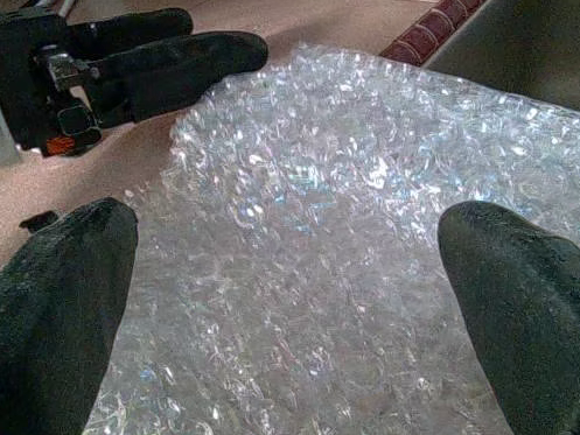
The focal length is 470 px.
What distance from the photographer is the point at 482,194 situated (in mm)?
127

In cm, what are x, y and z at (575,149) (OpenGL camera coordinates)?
(7.6, 1.8, -12.6)

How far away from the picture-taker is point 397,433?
0.097 m

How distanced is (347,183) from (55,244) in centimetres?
9.1

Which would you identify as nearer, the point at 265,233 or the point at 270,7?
the point at 265,233

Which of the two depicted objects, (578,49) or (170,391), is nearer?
(170,391)

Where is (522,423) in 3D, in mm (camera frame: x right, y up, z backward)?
(36, -32, -75)

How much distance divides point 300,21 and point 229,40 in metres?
0.118

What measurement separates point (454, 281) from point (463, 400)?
2.5cm

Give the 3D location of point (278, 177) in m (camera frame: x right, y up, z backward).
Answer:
(-0.004, 0.013, -0.153)

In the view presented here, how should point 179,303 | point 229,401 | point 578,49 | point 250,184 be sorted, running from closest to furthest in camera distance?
point 229,401, point 179,303, point 250,184, point 578,49

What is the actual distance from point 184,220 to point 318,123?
0.057 m

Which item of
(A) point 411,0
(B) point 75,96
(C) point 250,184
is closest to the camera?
(C) point 250,184

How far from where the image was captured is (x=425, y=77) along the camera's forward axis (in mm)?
160

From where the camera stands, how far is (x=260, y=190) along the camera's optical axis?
6.01 inches

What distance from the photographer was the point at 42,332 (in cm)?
6.0

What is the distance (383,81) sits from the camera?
0.165 metres

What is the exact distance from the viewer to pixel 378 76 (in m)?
0.167

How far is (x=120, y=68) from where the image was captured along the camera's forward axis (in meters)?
0.182

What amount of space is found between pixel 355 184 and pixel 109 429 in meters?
0.093

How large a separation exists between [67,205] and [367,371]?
0.556ft

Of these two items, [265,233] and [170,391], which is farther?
[265,233]

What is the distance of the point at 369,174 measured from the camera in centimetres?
14.3
